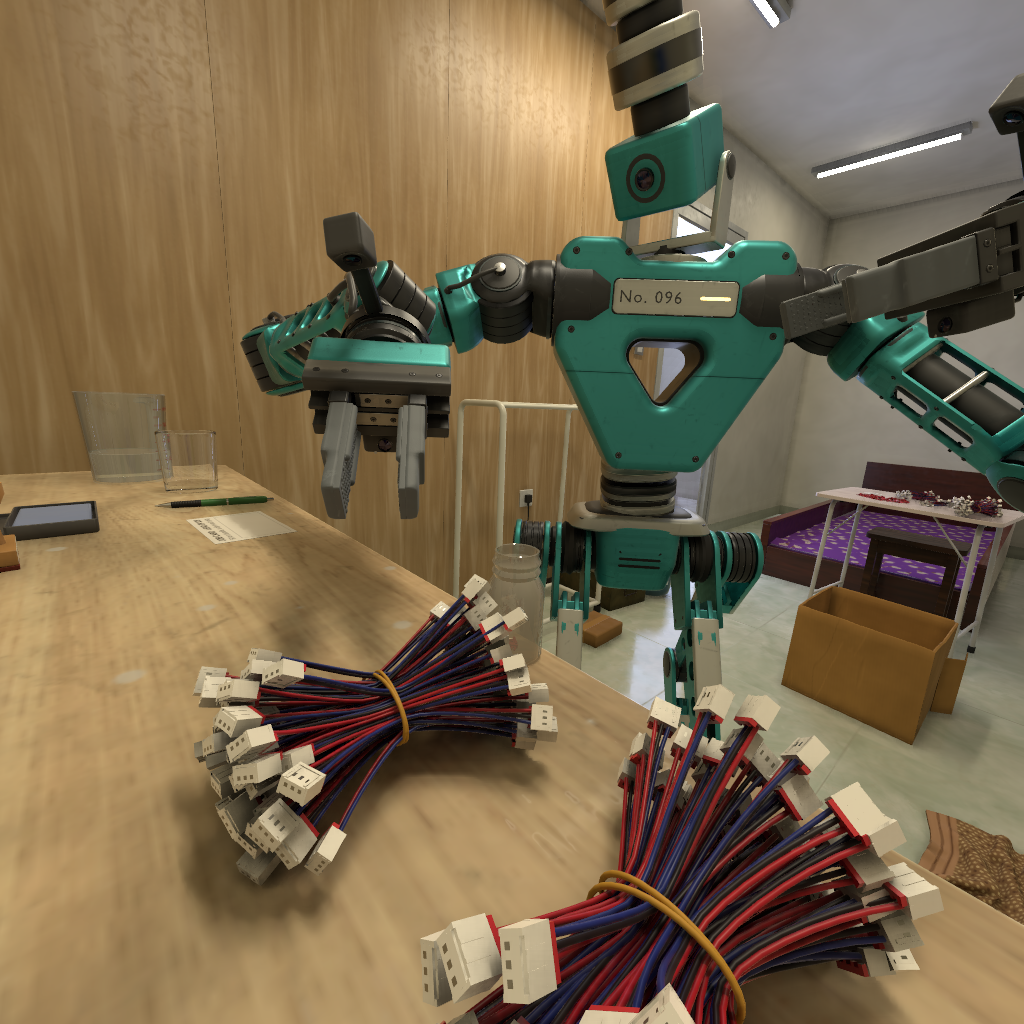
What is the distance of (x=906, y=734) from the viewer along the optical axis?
1450 millimetres

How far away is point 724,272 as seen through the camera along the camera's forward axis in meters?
0.598

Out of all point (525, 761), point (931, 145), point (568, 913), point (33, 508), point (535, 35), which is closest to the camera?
point (568, 913)

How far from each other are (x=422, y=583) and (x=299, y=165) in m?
1.611

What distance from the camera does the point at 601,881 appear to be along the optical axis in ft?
0.439

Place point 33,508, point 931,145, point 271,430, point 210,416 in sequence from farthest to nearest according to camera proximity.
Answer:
point 931,145 → point 271,430 → point 210,416 → point 33,508

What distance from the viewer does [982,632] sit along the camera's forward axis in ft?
7.346

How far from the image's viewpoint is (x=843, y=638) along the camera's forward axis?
1.580 meters

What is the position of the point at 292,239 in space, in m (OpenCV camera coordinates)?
(-0.677, -0.840, 1.468)

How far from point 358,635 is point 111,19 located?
5.621 feet

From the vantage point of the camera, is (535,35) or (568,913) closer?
(568,913)

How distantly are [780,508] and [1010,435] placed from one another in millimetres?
4628

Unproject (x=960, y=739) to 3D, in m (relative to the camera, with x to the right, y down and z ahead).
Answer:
(1.393, 0.706, 1.478)

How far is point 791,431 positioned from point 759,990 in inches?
201.98

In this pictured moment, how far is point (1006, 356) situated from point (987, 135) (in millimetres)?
1464

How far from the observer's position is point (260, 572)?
430mm

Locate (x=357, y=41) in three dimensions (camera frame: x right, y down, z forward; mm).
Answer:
(-479, -1460, 1478)

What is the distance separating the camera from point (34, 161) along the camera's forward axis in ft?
3.594

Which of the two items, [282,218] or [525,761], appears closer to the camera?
[525,761]

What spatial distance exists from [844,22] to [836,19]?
46 mm

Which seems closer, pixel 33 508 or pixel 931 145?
pixel 33 508

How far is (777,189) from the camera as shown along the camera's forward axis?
339.7 centimetres

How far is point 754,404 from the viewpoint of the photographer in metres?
3.847
